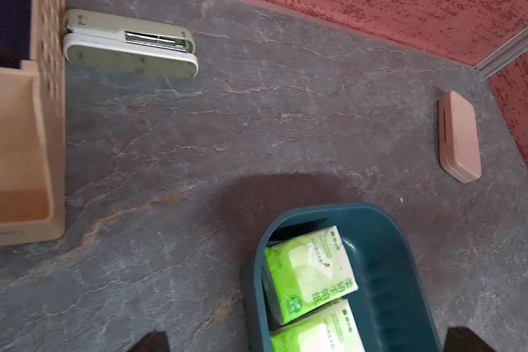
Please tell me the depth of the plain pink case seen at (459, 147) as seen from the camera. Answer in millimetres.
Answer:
484mm
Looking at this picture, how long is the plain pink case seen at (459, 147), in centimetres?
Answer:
17cm
